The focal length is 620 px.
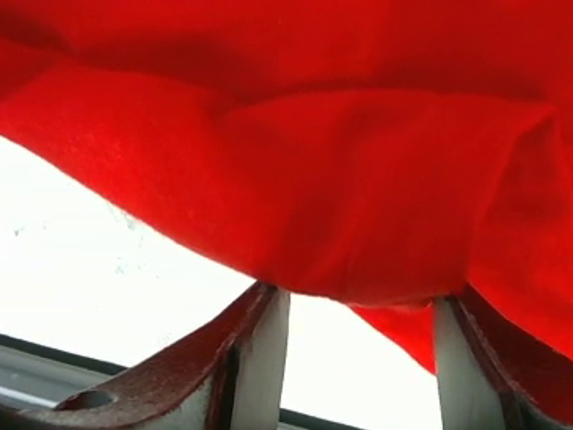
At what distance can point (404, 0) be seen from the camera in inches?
4.83

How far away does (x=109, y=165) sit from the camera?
0.142 metres

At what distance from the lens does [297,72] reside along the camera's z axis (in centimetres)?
13.7

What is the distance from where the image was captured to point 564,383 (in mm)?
78

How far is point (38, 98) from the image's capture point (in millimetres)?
143

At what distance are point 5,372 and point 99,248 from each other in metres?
0.101

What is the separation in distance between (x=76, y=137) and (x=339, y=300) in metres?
0.069

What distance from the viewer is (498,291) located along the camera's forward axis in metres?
0.146

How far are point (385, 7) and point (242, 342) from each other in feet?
0.239

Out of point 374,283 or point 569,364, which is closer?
point 569,364

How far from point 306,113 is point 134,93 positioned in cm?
3.8

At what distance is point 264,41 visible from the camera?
13.7 centimetres

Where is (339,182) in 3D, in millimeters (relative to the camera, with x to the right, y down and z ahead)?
(12, -7, 131)

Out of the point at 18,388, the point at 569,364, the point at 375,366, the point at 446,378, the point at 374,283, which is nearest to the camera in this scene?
the point at 569,364

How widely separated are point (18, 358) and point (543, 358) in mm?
224

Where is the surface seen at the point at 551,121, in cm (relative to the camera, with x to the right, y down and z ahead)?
(5.6, -2.0, 12.5)

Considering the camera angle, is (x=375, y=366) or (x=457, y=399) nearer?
(x=457, y=399)

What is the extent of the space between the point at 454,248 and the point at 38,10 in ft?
0.349

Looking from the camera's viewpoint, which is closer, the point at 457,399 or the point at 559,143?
the point at 457,399

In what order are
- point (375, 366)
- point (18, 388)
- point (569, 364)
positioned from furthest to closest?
point (18, 388)
point (375, 366)
point (569, 364)

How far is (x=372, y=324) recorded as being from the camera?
17.5 centimetres

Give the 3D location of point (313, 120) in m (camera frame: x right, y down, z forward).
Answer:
(0.006, -0.021, 0.133)

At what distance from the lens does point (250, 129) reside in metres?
0.136
